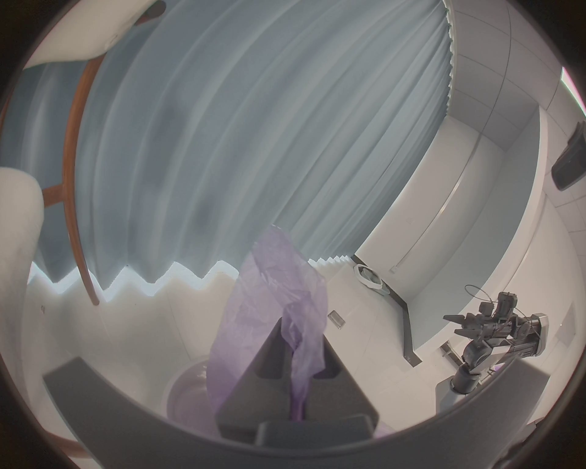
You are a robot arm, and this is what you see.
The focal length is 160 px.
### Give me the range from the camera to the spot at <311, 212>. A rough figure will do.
Roughly 3 ft.

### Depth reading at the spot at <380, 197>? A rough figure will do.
Roughly 5 ft.

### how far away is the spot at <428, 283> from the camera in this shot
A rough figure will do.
Roughly 5 ft.

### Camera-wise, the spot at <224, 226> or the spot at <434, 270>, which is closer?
The spot at <224, 226>.

